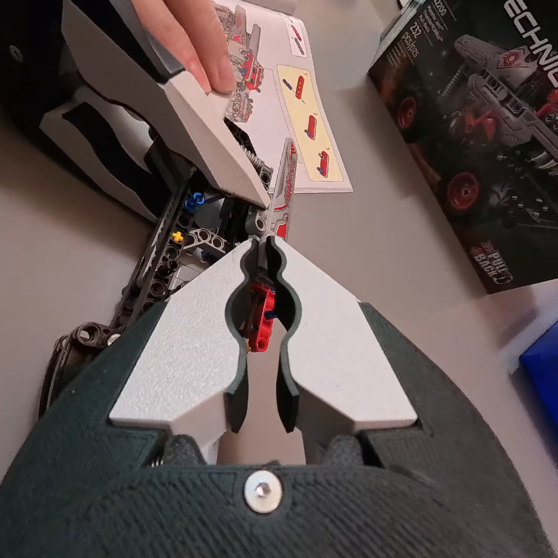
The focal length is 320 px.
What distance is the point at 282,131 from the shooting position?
258 millimetres

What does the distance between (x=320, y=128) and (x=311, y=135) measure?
1.5cm

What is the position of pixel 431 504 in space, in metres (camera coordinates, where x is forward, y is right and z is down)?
(0.051, 0.023, 0.034)

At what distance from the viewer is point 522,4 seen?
233 mm

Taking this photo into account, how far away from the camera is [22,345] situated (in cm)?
14.1

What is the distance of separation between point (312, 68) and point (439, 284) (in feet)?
0.758

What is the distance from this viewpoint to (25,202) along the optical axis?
6.19 inches

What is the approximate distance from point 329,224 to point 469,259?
164 mm

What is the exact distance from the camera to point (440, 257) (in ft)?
0.994

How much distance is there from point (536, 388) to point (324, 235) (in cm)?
24.5

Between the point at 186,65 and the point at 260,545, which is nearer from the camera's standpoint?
the point at 260,545

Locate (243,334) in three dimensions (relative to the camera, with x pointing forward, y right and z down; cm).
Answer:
(14.6, -1.7, 2.5)

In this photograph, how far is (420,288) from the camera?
27.7cm

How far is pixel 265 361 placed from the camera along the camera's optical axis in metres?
0.194

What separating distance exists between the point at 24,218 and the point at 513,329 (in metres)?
0.400

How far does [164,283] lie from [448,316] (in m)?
0.245

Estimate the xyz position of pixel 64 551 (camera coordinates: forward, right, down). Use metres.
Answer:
(0.043, -0.029, 0.037)

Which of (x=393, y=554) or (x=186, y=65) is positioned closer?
(x=393, y=554)

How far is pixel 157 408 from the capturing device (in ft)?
0.214

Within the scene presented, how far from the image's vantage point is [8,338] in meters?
0.139
